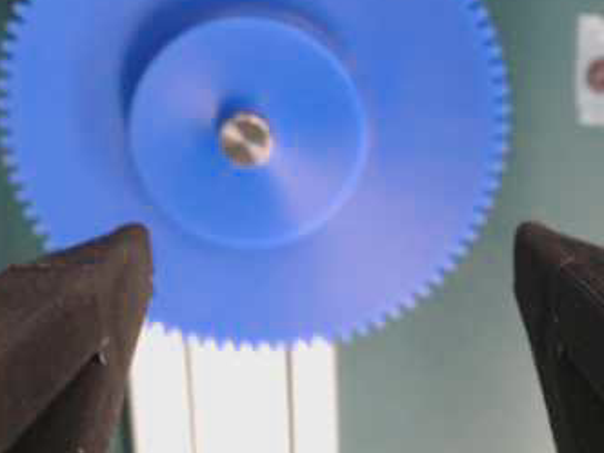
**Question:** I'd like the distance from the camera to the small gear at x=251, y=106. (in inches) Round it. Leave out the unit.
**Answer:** 11

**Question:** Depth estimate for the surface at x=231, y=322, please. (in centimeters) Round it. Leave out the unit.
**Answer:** 31

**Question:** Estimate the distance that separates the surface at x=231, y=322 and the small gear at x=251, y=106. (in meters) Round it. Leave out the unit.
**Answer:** 0.06

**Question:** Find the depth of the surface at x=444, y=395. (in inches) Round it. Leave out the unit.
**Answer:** 15

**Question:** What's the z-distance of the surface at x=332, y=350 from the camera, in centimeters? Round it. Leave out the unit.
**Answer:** 37

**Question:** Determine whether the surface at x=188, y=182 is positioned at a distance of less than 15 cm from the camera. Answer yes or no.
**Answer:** No

